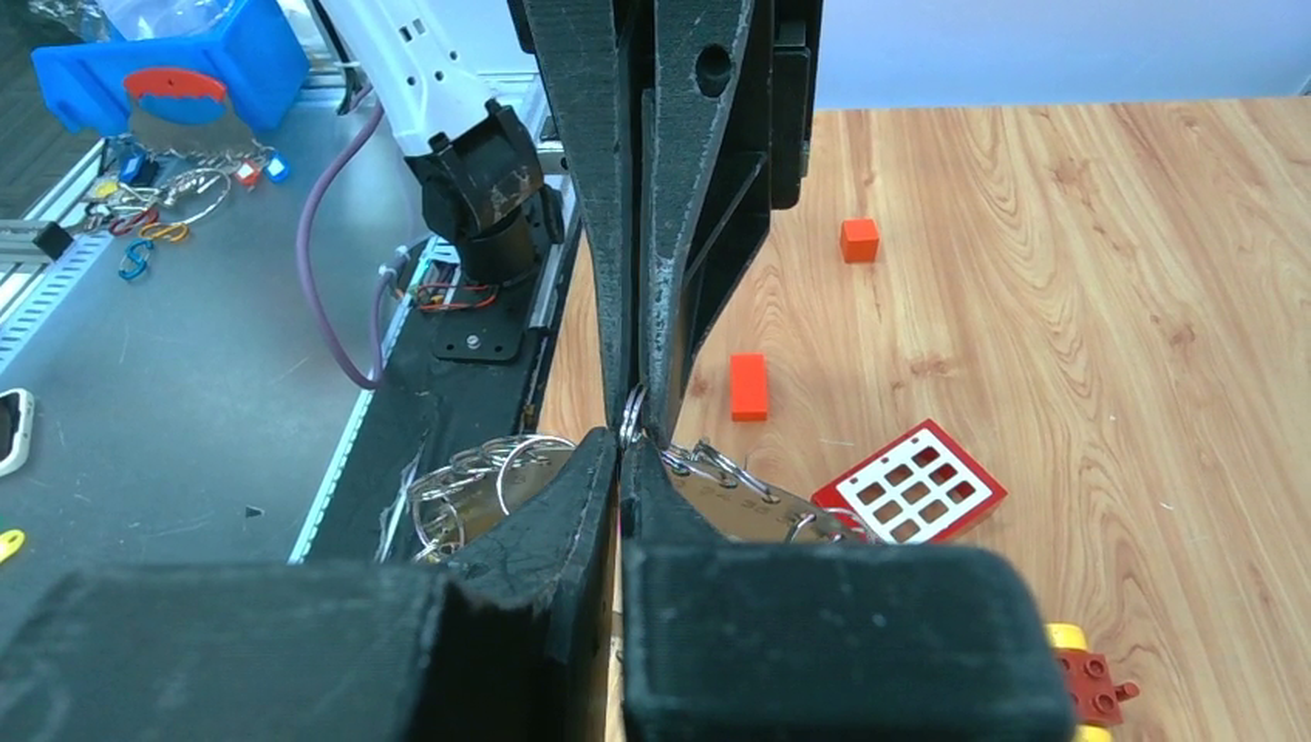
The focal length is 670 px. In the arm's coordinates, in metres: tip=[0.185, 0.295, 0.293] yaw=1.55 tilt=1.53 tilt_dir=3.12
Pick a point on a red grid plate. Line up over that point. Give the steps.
Red grid plate: at (911, 484)
Where the gripper would land: (667, 700)
Offset right in the image ≈ 0.150 m
Offset up in the image ≈ 0.108 m
Image right, in the arm's axes = (cos(yaw), sin(yaw)) = (cos(1.55), sin(1.55)) = (0.021, 1.000)
Image up, in the arm's axes = (-sin(yaw), cos(yaw)) = (-1.000, 0.021)
Move = offset right · image right + offset up · image up = 0.150 · (0.021, 1.000) + 0.108 · (-1.000, 0.021) = (-0.105, 0.152) m
Goal = tip + move = (0.185, 0.295) + (-0.105, 0.152) = (0.080, 0.447) m
Distance to move = √((-0.105)² + 0.152²) = 0.185 m
Lined up before moving (within 0.02 m)? 0.185 ≥ 0.02, so no
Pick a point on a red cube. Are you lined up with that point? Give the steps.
Red cube: at (860, 238)
Where the gripper would land: (667, 700)
Offset right in the image ≈ 0.163 m
Offset up in the image ≈ 0.330 m
Image right, in the arm's axes = (cos(yaw), sin(yaw)) = (cos(1.55), sin(1.55)) = (0.021, 1.000)
Image up, in the arm's axes = (-sin(yaw), cos(yaw)) = (-1.000, 0.021)
Move = offset right · image right + offset up · image up = 0.163 · (0.021, 1.000) + 0.330 · (-1.000, 0.021) = (-0.327, 0.170) m
Goal = tip + move = (0.185, 0.295) + (-0.327, 0.170) = (-0.142, 0.465) m
Distance to move = √((-0.327)² + 0.170²) = 0.369 m
Lined up (within 0.02 m)? 0.369 ≥ 0.02, so no
